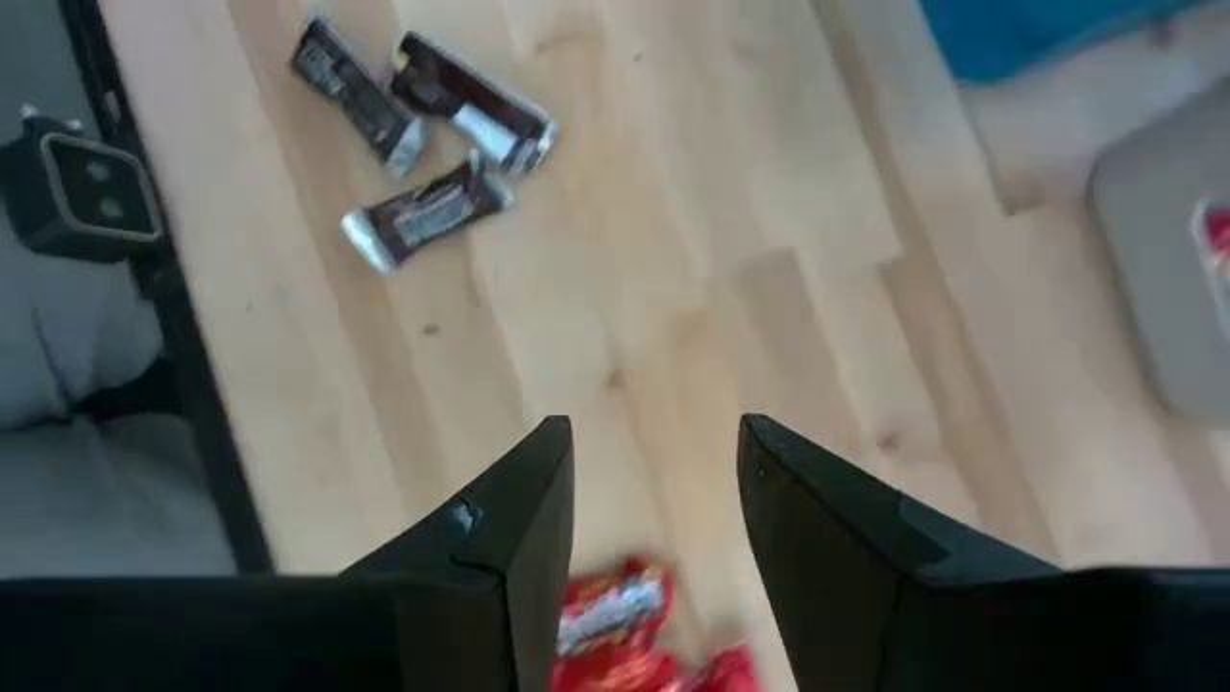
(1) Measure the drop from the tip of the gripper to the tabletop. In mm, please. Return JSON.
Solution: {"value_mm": 168}
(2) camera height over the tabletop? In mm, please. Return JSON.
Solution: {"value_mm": 278}
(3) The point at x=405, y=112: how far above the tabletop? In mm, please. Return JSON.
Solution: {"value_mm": 16}
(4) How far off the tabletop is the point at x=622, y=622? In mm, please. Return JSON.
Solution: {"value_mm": 17}
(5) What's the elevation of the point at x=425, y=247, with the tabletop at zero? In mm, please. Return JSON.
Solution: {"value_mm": 0}
